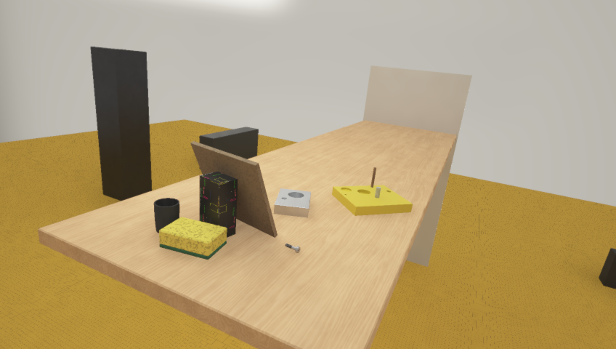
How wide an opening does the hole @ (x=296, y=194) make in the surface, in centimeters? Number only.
3.7
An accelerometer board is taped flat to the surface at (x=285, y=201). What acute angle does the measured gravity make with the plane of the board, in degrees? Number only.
89
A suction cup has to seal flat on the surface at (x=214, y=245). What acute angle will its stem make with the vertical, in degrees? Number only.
90
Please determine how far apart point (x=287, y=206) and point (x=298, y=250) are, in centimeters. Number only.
15.6
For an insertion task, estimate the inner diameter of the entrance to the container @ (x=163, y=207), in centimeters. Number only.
3.8
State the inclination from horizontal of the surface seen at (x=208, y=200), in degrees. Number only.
90
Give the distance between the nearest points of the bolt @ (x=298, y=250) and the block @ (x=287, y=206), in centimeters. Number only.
13.4
